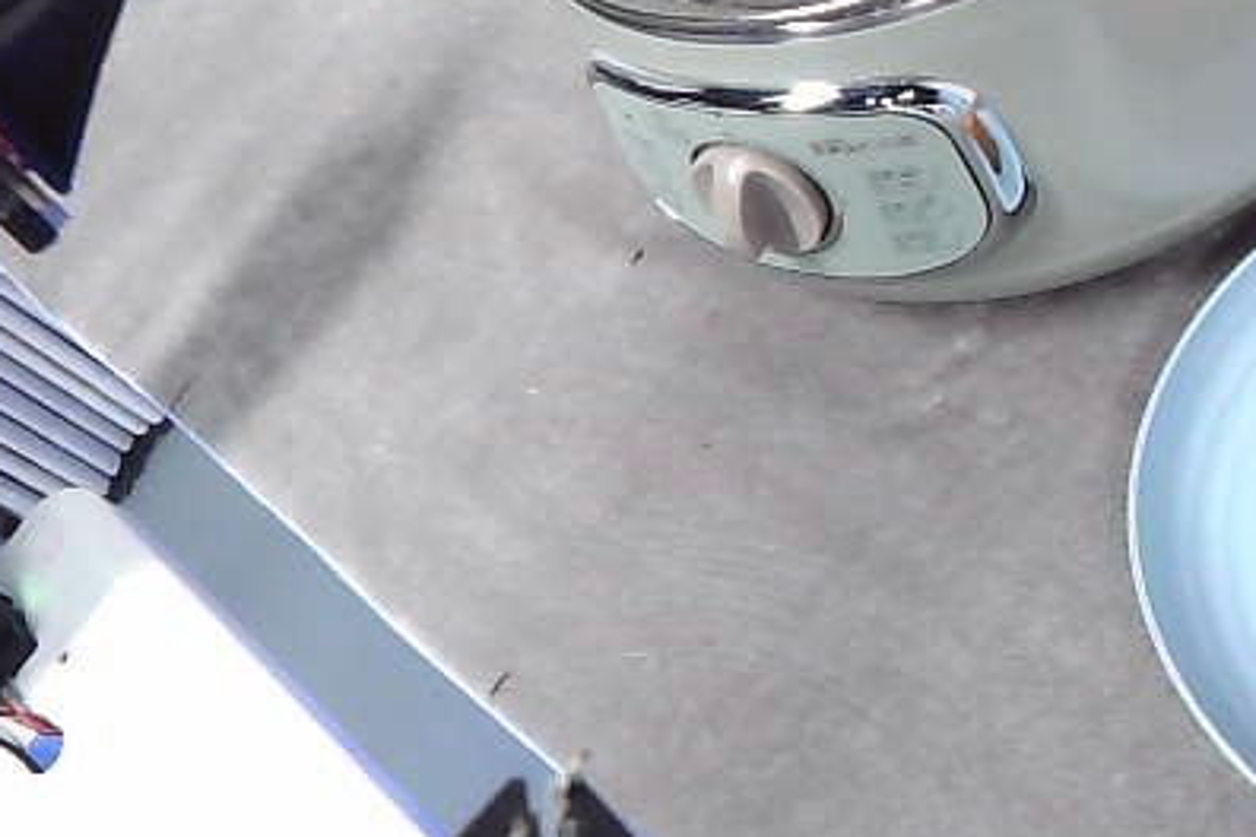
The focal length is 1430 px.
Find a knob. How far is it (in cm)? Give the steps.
Position in the image: (762, 198)
Endpoints: (702, 199), (826, 199)
Size in the image = 826 - 702 = 124 px
Actual size ≈ 3.4 cm
Distance from the camera = focal length · actual size / size in the image = 1430 · 3.4 / 124 = 39.2 cm
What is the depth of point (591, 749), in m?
0.432
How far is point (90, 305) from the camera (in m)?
0.651
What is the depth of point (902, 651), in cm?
39.5
